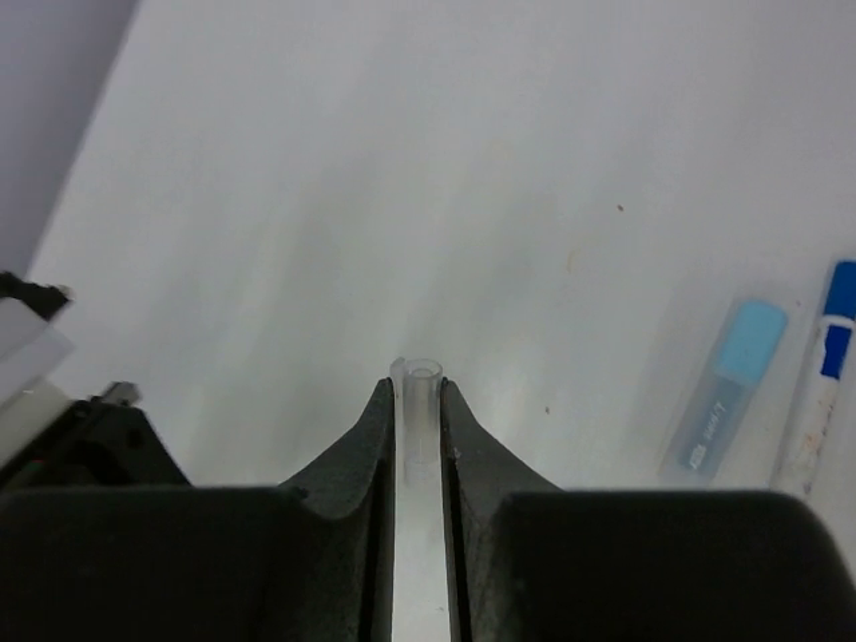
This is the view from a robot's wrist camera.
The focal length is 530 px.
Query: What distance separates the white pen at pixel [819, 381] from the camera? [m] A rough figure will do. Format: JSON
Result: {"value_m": 0.27}
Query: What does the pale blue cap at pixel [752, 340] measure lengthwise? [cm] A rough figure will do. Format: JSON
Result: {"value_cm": 5}
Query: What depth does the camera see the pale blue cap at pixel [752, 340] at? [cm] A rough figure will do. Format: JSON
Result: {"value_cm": 28}
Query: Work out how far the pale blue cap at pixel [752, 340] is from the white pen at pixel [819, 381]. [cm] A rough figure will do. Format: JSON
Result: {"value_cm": 4}
